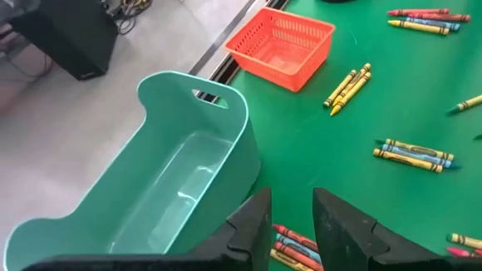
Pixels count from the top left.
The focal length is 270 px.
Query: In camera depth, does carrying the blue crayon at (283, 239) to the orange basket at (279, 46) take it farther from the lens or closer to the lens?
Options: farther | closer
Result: farther
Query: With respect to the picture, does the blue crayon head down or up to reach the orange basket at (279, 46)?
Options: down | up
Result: up
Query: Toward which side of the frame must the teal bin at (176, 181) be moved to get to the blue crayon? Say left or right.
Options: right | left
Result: right
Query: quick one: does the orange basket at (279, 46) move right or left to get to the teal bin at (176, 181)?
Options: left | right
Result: left
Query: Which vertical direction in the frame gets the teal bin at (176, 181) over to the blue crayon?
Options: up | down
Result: down
